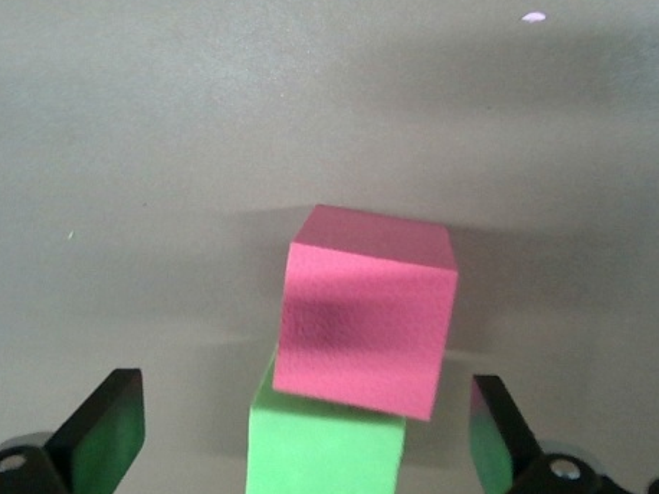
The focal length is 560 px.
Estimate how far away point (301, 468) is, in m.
0.217
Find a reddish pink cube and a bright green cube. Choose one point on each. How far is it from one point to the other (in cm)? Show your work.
Reddish pink cube: pixel (369, 307), depth ≈ 20.0 cm
Bright green cube: pixel (321, 467), depth ≈ 21.6 cm
Offset in the image plane ≈ 6.8 cm
Depth offset = 21.6 − 20.0 = 1.6 cm
Distance = √(offset in the image plane² + depth offset²) = √(6.8² + 1.6²) = 7.0 cm
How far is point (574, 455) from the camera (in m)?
0.108
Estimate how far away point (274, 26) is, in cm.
23.8
